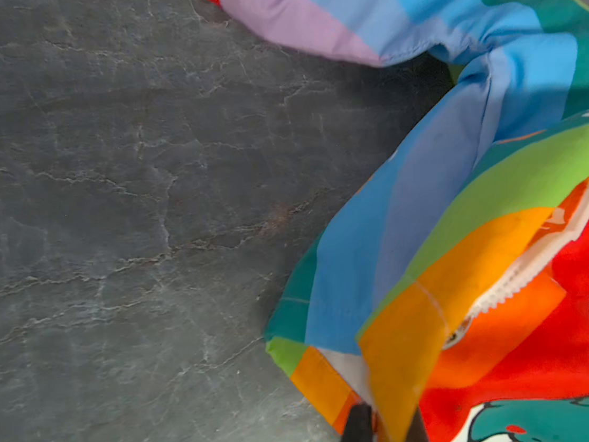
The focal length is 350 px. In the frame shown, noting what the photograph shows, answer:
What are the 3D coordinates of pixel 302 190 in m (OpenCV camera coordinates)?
(0.008, -0.019, 0.238)

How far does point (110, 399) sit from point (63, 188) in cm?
10.6

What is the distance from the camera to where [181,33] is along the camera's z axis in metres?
0.243

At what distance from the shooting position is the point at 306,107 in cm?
24.8

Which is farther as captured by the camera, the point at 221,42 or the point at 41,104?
the point at 221,42

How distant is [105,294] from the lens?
21.5 cm

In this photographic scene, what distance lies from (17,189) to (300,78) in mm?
165

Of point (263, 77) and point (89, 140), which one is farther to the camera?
point (263, 77)

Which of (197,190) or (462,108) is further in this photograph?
(197,190)

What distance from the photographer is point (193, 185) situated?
230 millimetres

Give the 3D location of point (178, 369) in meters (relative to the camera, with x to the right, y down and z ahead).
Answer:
(-0.060, 0.076, 0.213)

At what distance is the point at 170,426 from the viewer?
208mm

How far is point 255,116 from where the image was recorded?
0.242 m

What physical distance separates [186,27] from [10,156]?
0.377 feet

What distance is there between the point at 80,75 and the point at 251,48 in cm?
9.6

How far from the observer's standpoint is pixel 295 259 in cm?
23.1

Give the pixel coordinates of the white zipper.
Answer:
(538, 261)

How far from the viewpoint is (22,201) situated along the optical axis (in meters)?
0.217
